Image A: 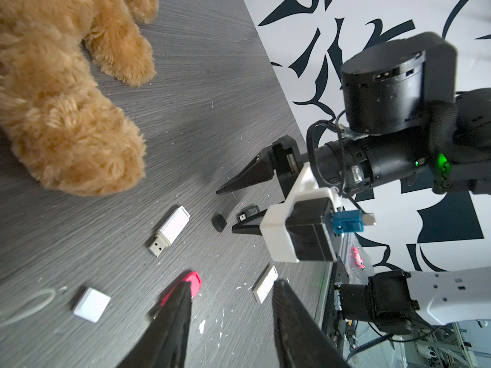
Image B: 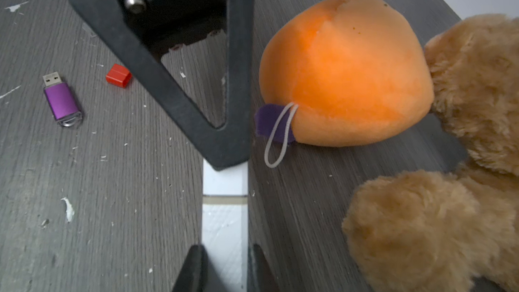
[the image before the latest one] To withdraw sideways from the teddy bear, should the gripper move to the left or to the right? Right
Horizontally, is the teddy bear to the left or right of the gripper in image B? Right
